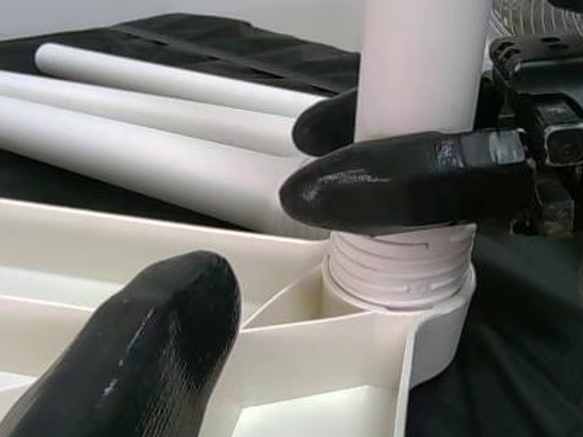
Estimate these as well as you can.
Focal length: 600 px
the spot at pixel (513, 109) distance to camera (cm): 16.5
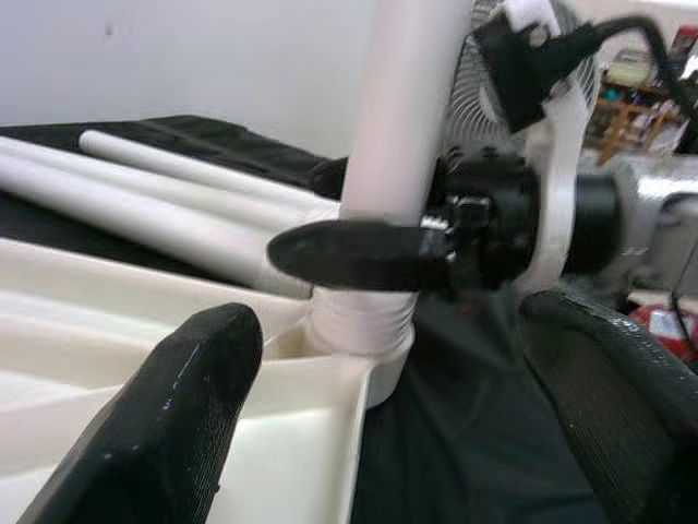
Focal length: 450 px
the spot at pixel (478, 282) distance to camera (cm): 17.5
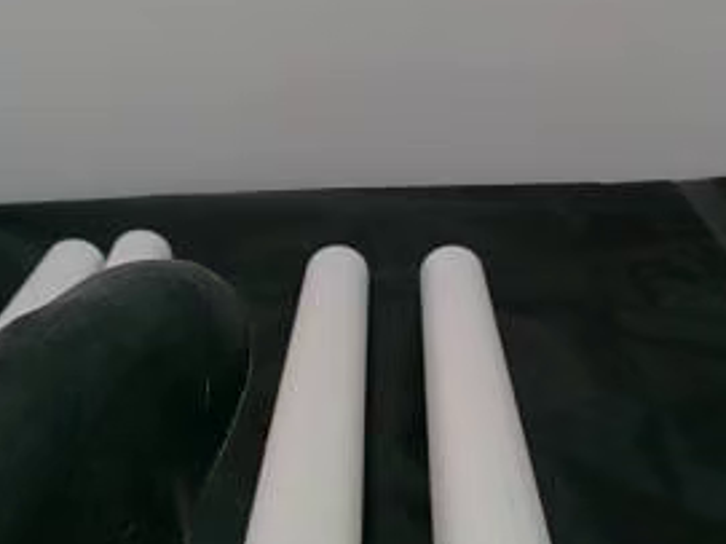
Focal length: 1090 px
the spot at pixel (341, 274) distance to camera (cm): 42.5
